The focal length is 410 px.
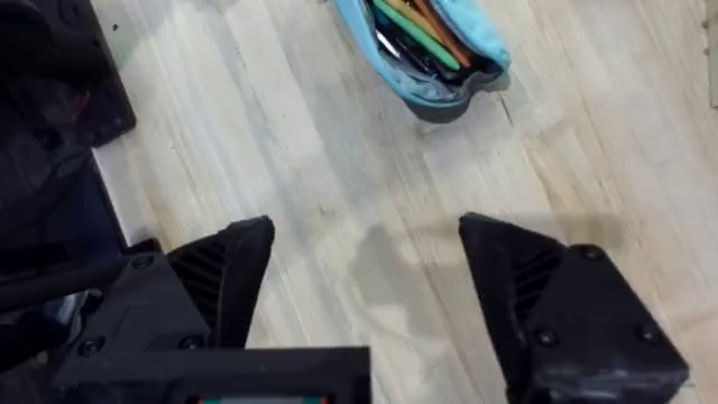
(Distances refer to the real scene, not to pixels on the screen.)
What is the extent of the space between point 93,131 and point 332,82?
29.2 centimetres

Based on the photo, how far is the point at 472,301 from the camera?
402 mm

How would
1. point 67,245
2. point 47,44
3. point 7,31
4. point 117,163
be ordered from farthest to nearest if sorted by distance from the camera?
point 67,245 → point 117,163 → point 47,44 → point 7,31

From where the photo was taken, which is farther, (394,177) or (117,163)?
(117,163)

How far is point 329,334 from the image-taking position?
1.424 feet

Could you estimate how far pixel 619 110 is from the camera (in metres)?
0.37

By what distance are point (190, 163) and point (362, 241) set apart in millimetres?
218

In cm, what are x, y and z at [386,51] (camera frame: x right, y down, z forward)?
(2.1, -13.6, 38.6)

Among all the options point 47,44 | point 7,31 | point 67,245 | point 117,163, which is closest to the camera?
point 7,31

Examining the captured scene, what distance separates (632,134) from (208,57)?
0.44 metres

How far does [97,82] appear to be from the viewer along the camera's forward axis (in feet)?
1.56

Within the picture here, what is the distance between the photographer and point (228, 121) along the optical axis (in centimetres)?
45.5

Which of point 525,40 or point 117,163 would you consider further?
point 117,163

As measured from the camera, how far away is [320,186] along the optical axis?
43.4 centimetres

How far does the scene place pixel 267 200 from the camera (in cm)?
44.7

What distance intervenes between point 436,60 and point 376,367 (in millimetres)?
311

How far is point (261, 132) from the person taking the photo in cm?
44.7

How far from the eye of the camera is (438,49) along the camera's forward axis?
1.230ft

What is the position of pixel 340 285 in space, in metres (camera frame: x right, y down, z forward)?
(-0.025, 0.094, 0.431)

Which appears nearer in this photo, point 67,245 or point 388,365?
point 388,365

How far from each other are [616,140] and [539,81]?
0.09 meters

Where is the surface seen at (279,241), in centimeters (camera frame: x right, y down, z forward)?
(-9.1, 5.0, 44.4)

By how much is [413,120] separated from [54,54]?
1.218ft
